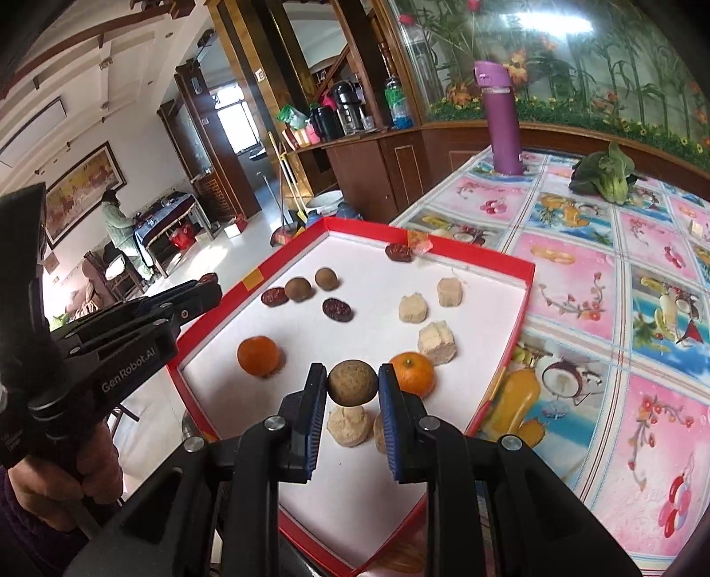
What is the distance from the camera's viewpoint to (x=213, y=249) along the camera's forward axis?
2934 millimetres

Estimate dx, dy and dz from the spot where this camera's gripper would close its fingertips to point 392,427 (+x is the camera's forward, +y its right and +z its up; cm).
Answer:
(-5.0, 1.2, -0.4)

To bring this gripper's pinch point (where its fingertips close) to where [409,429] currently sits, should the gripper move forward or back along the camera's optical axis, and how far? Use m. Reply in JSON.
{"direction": "back", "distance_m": 0.052}

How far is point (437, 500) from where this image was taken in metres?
0.05

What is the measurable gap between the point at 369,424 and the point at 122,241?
375.3 centimetres

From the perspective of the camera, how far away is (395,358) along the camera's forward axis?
16.8cm

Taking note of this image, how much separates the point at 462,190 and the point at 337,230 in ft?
0.72

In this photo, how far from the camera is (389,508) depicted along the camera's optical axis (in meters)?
0.12

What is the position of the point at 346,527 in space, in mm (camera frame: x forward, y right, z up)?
(117, -3, -130)

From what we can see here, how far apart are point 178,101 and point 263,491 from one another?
15.934ft

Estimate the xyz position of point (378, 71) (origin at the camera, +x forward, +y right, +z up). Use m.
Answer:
(1.142, 0.153, 1.298)

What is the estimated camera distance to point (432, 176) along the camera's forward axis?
4.554 ft

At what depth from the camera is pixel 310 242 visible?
1.118ft

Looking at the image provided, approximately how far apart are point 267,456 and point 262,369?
14.6cm

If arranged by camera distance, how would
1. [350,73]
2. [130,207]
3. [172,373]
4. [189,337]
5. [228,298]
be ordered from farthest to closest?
[130,207]
[350,73]
[228,298]
[189,337]
[172,373]

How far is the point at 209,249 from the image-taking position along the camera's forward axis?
2.99m

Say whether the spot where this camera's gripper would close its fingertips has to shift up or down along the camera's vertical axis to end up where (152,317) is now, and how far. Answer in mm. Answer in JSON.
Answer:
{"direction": "up", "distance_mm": 28}

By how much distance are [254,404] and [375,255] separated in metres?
0.20

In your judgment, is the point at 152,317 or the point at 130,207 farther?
the point at 130,207

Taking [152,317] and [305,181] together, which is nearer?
[152,317]

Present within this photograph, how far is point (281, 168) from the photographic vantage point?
75.86 inches

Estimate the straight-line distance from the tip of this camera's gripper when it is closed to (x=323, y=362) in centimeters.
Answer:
8.6

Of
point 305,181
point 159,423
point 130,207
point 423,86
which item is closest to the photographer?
point 423,86

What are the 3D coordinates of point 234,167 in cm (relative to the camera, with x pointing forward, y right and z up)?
(303.3, -152.7, 172.1)

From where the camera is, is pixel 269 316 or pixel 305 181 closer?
pixel 269 316

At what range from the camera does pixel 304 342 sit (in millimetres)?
232

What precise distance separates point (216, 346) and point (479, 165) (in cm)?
54.0
